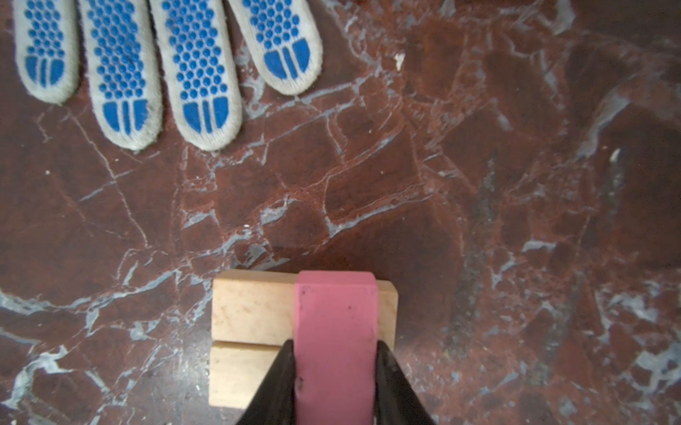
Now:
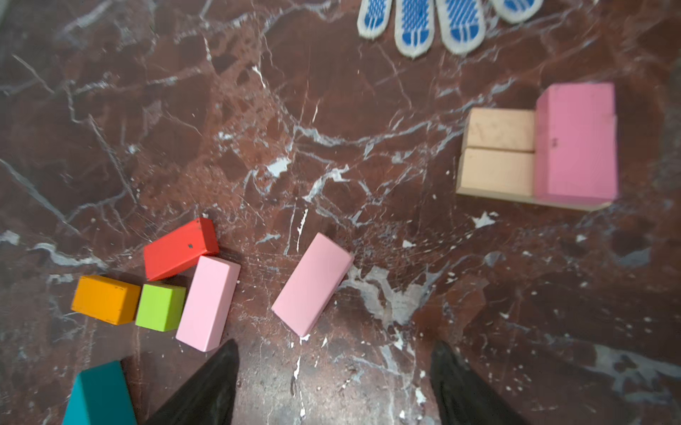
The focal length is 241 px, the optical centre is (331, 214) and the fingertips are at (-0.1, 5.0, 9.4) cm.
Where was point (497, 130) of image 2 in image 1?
[252, 316]
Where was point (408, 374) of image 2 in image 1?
out of view
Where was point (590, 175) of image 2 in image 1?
out of view
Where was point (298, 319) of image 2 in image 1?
out of view
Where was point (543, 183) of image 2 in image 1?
out of view
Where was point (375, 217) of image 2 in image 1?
[120, 423]
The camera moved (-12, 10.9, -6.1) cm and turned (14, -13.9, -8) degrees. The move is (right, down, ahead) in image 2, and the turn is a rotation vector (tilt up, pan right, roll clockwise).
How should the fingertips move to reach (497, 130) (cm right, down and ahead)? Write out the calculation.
Match in image 1: (252, 316)
Lens distortion: small
Without the rotation = (252, 316) rotated by (-14, 13.9, 8) degrees = (288, 376)
Parallax in y = 376 - 130 = 246 px
Pixels from centre = 376 - 214 = 162 px
Depth = (focal length · move down - pixels from centre · move ahead) / parallax = (241 · 10.9 - 162 · (-6.1)) / 246 = (2626.9 - (-988.2)) / 246 = 3615.1 / 246 = 14.7 cm
Right of the camera ≈ 10.2 cm
Down from the camera ≈ -4.8 cm
Offset = (right, down, depth) - fingertips = (10.2, -4.8, 14.7) - (-0.1, 5.0, 9.4) = (10.3, -9.8, 5.3) cm
Between the fingers? no
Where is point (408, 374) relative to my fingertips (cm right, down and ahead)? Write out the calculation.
Match in image 1: out of view, so can't triangulate
Depth ≈ 15.1 cm
Right of the camera ≈ 4.8 cm
Down from the camera ≈ 9.4 cm
Offset = (right, down, depth) - fingertips = (4.8, 9.4, 15.1) - (-0.1, 5.0, 9.4) = (4.9, 4.4, 5.7) cm
Between the fingers? no
